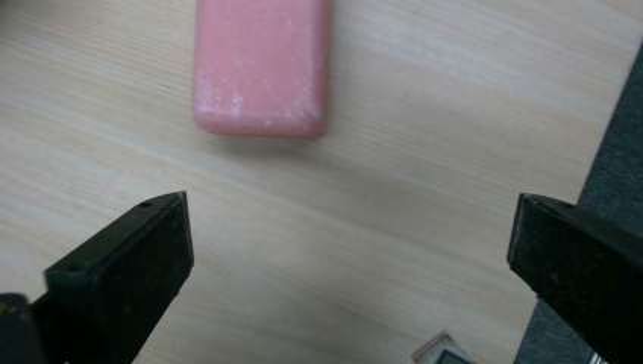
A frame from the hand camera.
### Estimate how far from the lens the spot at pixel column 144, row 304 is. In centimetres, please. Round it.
The distance between the lens and the spot at pixel column 144, row 304 is 7 cm.

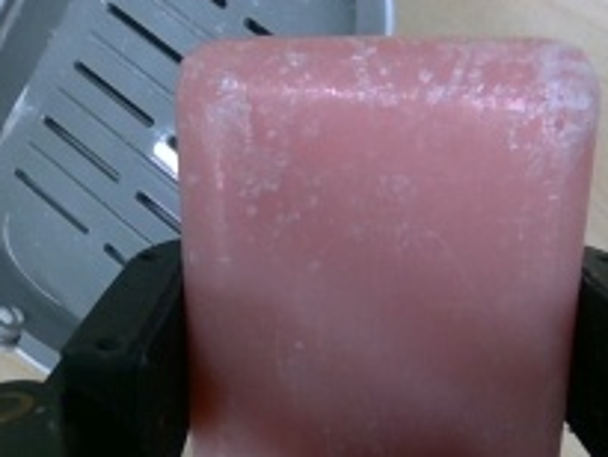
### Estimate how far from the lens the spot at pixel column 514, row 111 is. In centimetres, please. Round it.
The distance between the lens and the spot at pixel column 514, row 111 is 7 cm.

